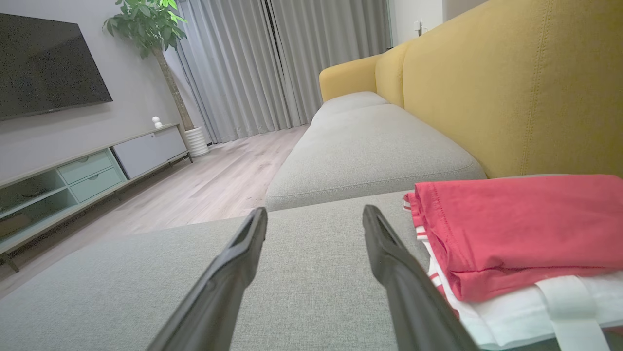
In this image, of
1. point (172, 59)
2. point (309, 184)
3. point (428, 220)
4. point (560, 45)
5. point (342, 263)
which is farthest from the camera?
point (172, 59)

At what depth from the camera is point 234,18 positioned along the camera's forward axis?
3.143 m

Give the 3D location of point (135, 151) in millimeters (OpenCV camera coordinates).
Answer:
(-1637, -404, 2189)

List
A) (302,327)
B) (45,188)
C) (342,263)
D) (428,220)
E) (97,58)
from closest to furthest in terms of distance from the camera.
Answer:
(302,327) → (428,220) → (342,263) → (45,188) → (97,58)

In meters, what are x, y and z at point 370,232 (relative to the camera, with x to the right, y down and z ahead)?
(0.023, 0.015, 0.096)

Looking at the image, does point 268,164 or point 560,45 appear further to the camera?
point 268,164

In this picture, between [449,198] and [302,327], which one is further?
[449,198]

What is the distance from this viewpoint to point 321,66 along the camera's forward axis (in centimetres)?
328.2

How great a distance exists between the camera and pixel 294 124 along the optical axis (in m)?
3.687

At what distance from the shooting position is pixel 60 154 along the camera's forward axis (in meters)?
1.869

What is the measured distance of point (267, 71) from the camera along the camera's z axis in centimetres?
339.6

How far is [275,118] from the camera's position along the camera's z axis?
3.685 m

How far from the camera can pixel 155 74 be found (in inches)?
116.15

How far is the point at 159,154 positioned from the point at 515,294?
291.3 cm

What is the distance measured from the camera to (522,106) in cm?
43.8

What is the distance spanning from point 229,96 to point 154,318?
3.865m

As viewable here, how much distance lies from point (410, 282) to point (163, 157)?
2.932 m

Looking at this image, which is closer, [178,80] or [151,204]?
[151,204]

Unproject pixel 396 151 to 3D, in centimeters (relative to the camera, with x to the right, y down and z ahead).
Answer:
(21.9, -11.2, 62.0)

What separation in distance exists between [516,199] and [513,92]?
37.7cm

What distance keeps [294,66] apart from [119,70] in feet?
6.746

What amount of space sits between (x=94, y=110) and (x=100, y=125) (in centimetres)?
13.9

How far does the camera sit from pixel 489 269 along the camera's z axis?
7.00 inches
